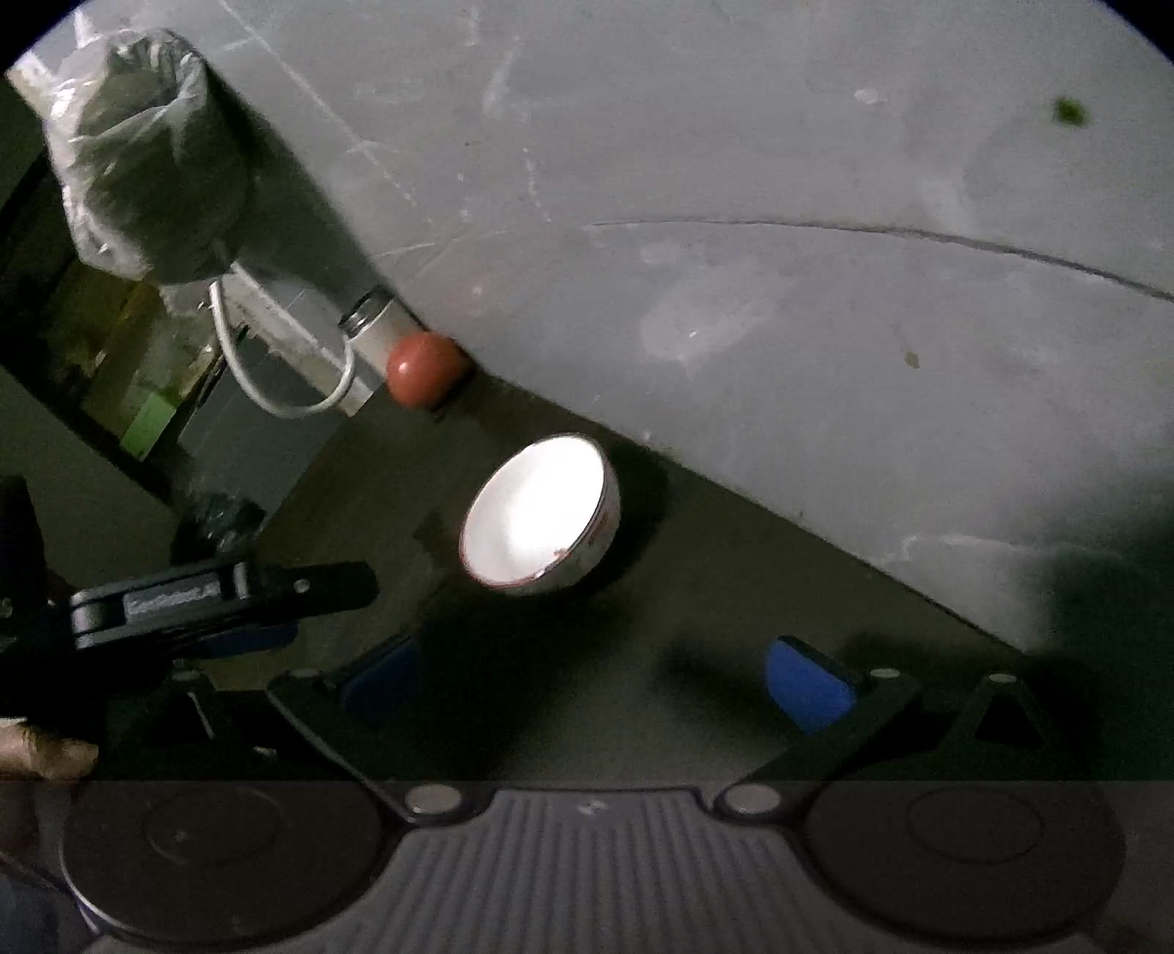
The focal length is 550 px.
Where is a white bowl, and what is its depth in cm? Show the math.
Position in the image: (544, 518)
Opposite edges: (481, 582), (605, 458)
Span in pixels = √((605 - 481)² + (582 - 458)²) = 175 px
True span ≈ 8.4 cm
Distance = focal length × true span / span in pixels = 550 × 8.4 / 175 = 26.4 cm
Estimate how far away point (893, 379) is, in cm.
10.8
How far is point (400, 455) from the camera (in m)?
0.470
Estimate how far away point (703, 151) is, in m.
0.091
